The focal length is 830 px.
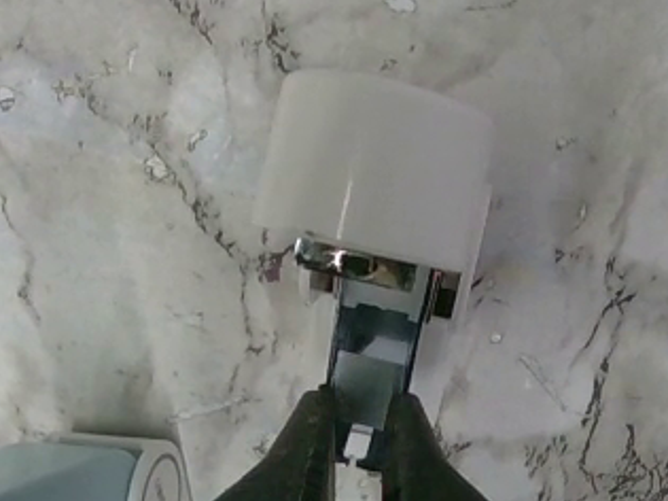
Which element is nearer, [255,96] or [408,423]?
[408,423]

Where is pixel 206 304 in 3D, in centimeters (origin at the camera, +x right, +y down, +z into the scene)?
(-2.6, 1.1, 17.1)

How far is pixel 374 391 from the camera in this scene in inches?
5.76

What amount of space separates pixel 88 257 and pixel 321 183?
8.3 cm

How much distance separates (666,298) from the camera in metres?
0.15

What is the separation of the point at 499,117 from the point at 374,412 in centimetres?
5.5

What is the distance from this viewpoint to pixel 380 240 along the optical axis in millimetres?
107

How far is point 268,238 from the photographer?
161 mm

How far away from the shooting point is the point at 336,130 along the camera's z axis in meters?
0.10

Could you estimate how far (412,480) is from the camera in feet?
0.32

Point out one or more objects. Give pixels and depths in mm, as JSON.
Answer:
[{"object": "whitish block", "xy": [376, 170], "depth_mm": 104}, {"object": "thin silvery metal strip", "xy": [370, 349], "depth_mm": 147}, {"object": "stapler", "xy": [7, 499], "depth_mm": 130}]

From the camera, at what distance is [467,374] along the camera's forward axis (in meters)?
0.17

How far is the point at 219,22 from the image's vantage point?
0.14 metres

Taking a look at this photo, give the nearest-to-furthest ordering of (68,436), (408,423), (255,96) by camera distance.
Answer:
(408,423)
(255,96)
(68,436)

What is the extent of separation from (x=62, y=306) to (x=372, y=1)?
9.2cm

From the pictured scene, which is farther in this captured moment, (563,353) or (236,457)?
(236,457)

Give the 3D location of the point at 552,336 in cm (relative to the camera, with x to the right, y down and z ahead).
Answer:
(4.2, 1.7, 15.8)

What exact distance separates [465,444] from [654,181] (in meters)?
0.07
